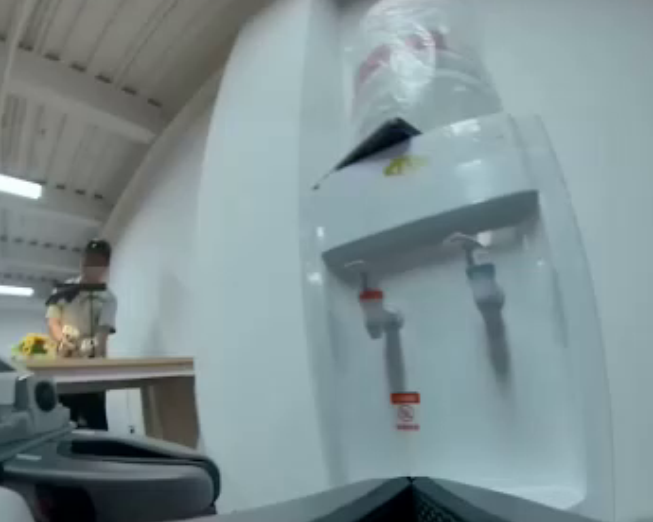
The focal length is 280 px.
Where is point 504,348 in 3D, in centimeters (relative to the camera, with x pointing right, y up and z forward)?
(16.0, -7.5, 21.6)

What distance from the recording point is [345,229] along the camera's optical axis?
33.1 cm

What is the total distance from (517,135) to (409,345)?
0.786 feet

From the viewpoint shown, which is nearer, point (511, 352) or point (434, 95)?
point (511, 352)

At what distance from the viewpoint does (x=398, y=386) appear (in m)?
0.273

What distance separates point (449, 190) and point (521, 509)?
0.874ft

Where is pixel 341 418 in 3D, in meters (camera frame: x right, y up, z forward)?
(0.009, -0.168, 0.281)

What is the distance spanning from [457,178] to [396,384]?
0.221 m

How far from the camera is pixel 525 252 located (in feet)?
0.749

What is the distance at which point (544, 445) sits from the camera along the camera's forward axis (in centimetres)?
16.3

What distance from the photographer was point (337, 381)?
0.296m

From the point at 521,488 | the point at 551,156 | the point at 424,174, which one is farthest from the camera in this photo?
the point at 424,174

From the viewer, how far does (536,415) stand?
0.177 meters

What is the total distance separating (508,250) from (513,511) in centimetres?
24.4

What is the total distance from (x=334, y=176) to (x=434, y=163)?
128 millimetres

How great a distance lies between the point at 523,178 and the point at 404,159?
0.127m

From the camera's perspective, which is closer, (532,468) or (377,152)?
(532,468)

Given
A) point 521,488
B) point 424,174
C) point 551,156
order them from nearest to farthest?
point 521,488 → point 551,156 → point 424,174

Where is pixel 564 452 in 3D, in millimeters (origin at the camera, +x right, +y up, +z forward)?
(197, -157, 147)

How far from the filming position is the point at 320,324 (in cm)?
32.4

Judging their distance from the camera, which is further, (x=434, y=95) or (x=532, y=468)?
(x=434, y=95)

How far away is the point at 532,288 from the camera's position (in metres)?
0.215

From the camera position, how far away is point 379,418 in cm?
27.5
